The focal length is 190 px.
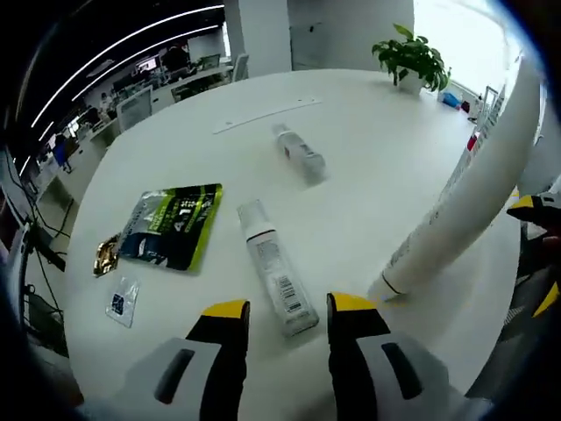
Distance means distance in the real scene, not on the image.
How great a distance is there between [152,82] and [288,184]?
4.241m

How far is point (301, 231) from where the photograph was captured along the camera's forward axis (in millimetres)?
183

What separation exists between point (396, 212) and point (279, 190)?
143 millimetres

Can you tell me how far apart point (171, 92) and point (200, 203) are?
7.124ft

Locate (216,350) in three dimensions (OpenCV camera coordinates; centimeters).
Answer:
(-2.5, 5.2, 5.2)

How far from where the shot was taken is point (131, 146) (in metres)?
0.423

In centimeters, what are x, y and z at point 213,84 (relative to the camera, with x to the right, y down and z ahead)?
(-120.9, -215.9, 248.3)

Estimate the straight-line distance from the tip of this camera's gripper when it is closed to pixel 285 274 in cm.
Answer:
0.7

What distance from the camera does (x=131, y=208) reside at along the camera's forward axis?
9.16 inches

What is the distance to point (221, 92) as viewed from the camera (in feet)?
2.066

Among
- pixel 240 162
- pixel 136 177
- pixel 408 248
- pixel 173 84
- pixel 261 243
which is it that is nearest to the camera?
pixel 408 248

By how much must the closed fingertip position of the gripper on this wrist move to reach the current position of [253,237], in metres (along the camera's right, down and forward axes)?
(-0.023, -0.028, 0.029)

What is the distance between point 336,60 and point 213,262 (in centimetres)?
319.7

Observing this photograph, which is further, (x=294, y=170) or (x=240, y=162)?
(x=240, y=162)

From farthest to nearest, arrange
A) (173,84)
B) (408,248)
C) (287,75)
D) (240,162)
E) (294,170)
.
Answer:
1. (173,84)
2. (287,75)
3. (240,162)
4. (294,170)
5. (408,248)

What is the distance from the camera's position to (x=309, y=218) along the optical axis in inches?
7.57

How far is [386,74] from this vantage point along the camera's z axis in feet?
3.175

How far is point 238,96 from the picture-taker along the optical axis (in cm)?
52.9

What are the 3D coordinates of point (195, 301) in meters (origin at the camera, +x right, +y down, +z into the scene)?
(-0.082, 0.084, 0.143)

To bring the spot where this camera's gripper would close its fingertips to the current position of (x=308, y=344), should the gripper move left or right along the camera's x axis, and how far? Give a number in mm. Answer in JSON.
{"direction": "right", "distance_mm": 22}

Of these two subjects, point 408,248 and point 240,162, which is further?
point 240,162

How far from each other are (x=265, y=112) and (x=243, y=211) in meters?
0.315

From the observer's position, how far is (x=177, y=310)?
0.136 m

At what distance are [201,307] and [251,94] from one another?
0.626m

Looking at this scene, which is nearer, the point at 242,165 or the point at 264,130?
the point at 242,165

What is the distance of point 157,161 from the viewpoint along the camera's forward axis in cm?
31.3

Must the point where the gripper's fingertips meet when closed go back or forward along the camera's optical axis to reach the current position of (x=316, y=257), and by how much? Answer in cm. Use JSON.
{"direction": "forward", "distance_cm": 4.0}
